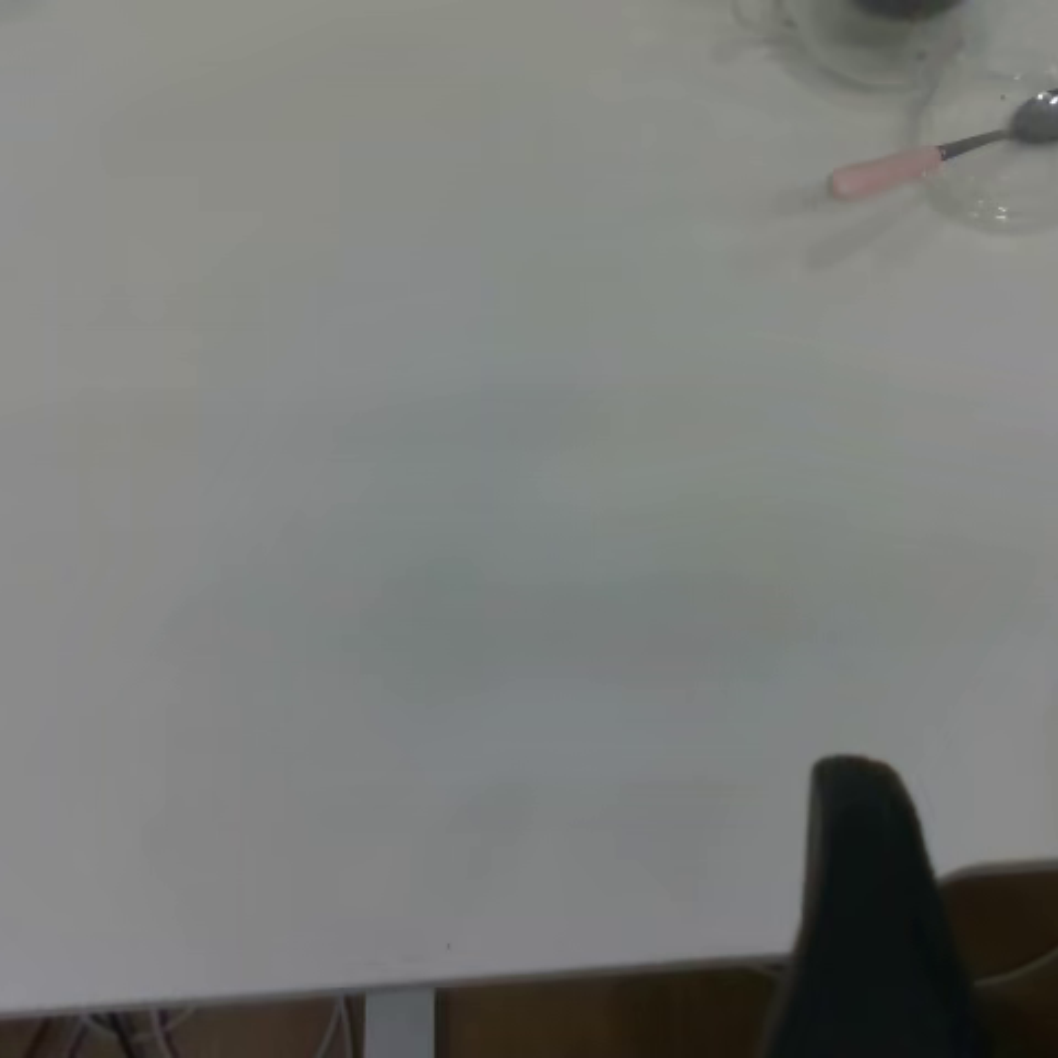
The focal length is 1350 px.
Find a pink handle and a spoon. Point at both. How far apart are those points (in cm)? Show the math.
Pink handle: pixel (869, 177), depth: about 58.2 cm
Spoon: pixel (1054, 111), depth: about 59.1 cm
Gap in the image plane: about 8.7 cm
Depth gap = 59.1 - 58.2 = 0.9 cm
Straight-line distance = sqrt(gap in the image plane^2 + depth gap^2) = sqrt(8.7^2 + 0.9^2) = 8.7 cm
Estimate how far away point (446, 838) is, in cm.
46.6
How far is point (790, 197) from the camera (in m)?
0.580
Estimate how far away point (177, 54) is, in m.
0.622
